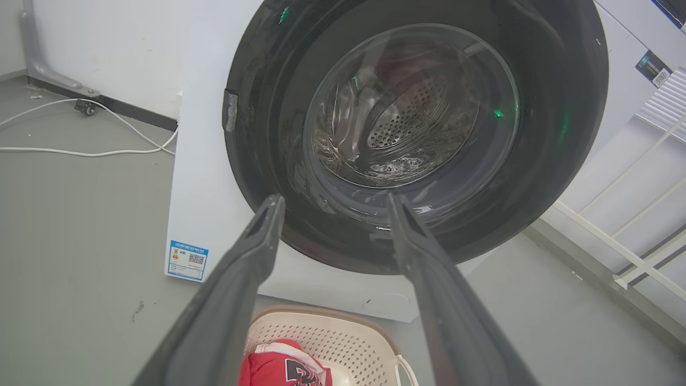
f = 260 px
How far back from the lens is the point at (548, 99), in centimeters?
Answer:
32.7
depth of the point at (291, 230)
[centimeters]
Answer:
43.6
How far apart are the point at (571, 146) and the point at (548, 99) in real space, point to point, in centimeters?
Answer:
7.9
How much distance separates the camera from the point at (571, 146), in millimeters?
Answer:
349
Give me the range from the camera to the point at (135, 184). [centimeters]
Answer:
73.5
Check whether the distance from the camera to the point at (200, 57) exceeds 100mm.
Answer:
Yes
